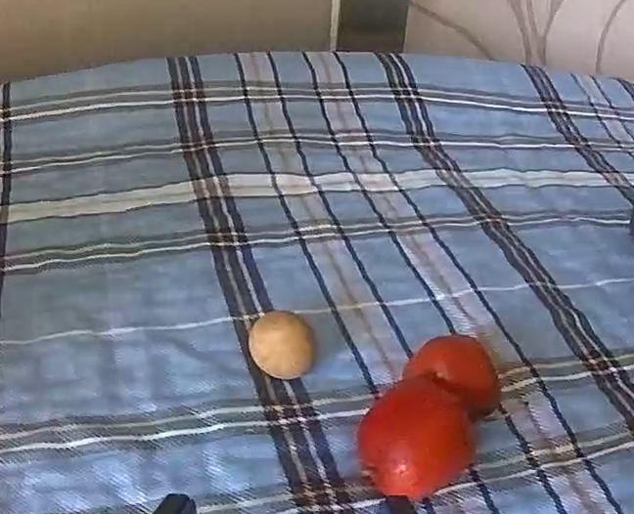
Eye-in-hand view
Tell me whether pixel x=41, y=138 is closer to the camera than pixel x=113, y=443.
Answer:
No.
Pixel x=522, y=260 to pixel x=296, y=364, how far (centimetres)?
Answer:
The segment joining pixel x=522, y=260 and pixel x=296, y=364 has a length of 12.8 cm.
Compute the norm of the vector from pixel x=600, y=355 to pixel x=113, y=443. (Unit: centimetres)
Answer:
The Euclidean distance from pixel x=600, y=355 to pixel x=113, y=443 measures 18.8 cm.
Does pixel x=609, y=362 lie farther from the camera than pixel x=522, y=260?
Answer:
No.
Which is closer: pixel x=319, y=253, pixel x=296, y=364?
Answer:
Of the two, pixel x=319, y=253 and pixel x=296, y=364, the one nearest the camera is pixel x=296, y=364.
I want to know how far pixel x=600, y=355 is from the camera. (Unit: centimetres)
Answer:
Relative to the camera, pixel x=600, y=355 sits at a depth of 27.6 cm.
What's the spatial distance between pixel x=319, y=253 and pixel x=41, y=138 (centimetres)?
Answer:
Pixel x=319, y=253 and pixel x=41, y=138 sit about 16.5 cm from each other.
